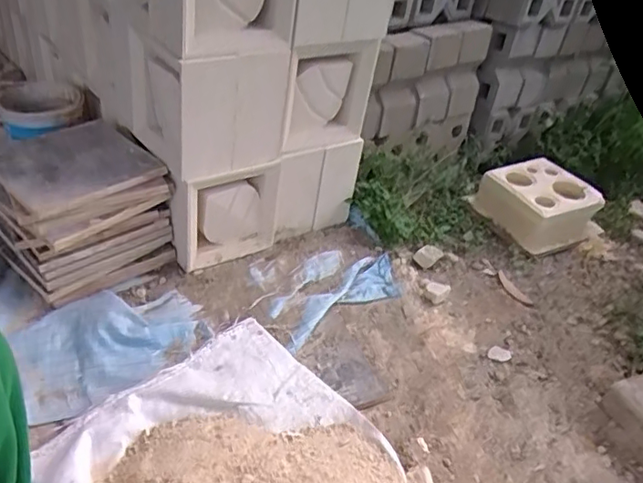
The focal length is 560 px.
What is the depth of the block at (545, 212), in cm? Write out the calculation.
Edges: (483, 174), (586, 238)
Actual span: about 29.9 cm
Span in the image = sqrt((586 - 483)^2 + (238 - 174)^2) = 121 px
Distance = focal length * actual span / span in the image = 560 * 29.9 / 121 = 138.4 cm
